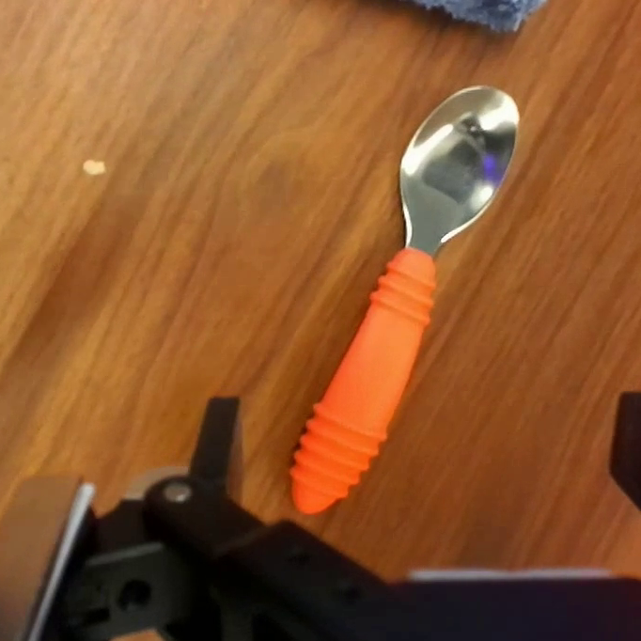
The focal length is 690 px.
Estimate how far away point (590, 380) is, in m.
0.23
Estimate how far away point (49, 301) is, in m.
0.18
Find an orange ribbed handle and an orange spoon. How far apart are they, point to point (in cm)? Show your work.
Orange ribbed handle: at (354, 410), depth ≈ 20.1 cm
Orange spoon: at (455, 163), depth ≈ 20.2 cm
Difference in the image plane ≈ 7.8 cm
Depth difference = 20.2 − 20.1 = 0.1 cm
Straight-line distance = √(difference in the image plane² + depth difference²) = √(7.8² + 0.1²) = 7.8 cm
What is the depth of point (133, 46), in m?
0.18
